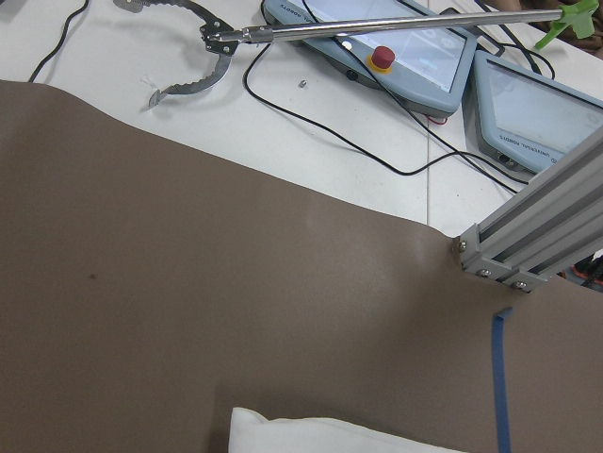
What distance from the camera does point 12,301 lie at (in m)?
0.234

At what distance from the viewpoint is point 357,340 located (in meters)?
0.290

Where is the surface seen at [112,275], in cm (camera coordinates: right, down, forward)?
(-11.2, 2.7, 25.9)

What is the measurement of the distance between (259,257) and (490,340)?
7.17 inches

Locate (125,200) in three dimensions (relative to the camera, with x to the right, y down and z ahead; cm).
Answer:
(-11.5, -1.9, 28.7)

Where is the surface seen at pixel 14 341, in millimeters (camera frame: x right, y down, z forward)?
(-148, 58, 225)

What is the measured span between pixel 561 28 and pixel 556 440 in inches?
30.91

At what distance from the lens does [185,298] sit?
0.873ft

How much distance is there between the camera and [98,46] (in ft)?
1.613

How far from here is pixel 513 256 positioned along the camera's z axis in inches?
12.83

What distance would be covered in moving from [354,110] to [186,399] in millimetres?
440

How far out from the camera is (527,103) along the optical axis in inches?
26.72

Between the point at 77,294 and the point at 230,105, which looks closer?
the point at 77,294

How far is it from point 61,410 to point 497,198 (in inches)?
21.26

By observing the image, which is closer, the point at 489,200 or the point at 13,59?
the point at 13,59

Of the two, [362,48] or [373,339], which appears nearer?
[373,339]

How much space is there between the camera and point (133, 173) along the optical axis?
0.299 m

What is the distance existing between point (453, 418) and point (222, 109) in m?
0.388

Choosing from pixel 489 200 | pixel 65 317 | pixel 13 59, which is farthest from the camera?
pixel 489 200

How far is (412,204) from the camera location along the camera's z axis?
0.523m

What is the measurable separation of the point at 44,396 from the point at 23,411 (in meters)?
0.011

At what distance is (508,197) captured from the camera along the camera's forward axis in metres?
0.589

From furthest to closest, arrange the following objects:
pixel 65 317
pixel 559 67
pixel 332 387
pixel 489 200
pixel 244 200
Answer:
pixel 559 67
pixel 489 200
pixel 244 200
pixel 332 387
pixel 65 317
